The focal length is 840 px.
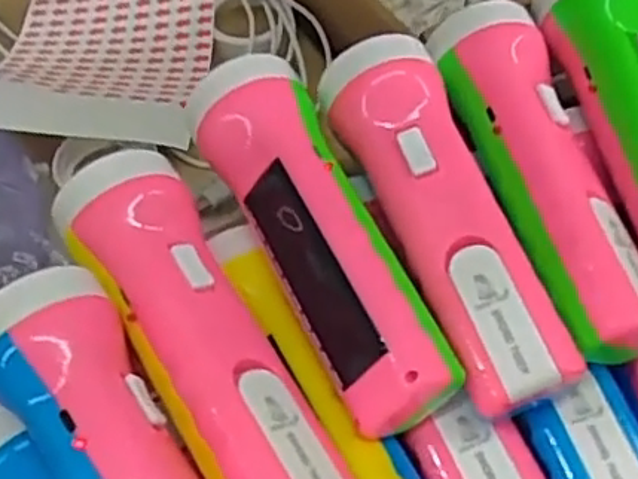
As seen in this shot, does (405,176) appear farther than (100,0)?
No

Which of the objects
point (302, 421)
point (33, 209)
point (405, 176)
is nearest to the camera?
point (302, 421)

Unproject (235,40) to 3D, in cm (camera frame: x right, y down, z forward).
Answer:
(-4.8, -11.4, 48.7)

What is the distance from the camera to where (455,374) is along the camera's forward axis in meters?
0.30

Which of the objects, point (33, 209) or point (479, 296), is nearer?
point (479, 296)

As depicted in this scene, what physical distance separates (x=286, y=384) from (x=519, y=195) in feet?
0.39

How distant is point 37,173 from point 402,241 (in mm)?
212

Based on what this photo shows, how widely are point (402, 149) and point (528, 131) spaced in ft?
0.18

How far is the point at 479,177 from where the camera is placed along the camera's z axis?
33.6cm

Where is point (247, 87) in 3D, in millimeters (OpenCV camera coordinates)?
(-30, -63, 352)

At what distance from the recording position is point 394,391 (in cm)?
29.2

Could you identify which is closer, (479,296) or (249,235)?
(479,296)

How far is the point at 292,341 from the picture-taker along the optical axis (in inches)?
12.94

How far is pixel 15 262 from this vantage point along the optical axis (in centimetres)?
37.8

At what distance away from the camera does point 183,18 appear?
501 mm

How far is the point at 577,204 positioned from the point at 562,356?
67mm

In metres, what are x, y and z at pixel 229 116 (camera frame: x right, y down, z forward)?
(-0.037, -0.051, 0.354)

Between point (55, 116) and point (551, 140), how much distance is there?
24.4cm

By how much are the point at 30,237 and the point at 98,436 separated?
5.67 inches

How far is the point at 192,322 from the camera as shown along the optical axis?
30.7 cm

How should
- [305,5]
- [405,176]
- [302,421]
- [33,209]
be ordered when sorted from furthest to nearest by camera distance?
[305,5] → [33,209] → [405,176] → [302,421]

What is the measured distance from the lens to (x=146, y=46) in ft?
1.62

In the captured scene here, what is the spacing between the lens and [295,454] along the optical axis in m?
0.28
